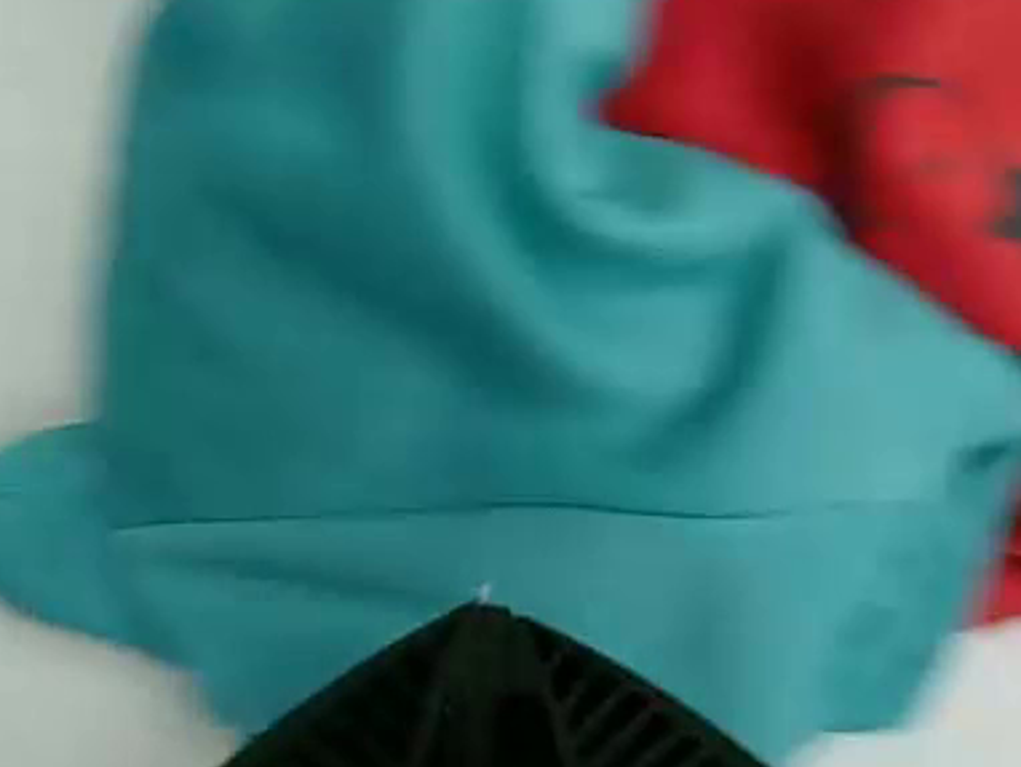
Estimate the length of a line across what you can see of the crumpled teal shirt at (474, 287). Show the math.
Physical span ≈ 16.8 cm
Edge pixels: (120, 147), (1012, 502)
Apparent span = √((1012 − 120)² + (502 − 147)²) = 960 px
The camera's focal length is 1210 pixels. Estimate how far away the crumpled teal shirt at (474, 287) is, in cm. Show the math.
Distance from the camera = focal length × physical span / apparent span = 1210 × 16.8 / 960 = 21.2 cm
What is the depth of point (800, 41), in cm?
20.1
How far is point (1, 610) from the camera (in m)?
0.244
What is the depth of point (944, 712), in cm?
20.2
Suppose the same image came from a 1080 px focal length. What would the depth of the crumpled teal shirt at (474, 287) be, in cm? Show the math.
Distance from the camera = focal length × physical span / apparent span = 1080 × 16.8 / 960 = 18.9 cm
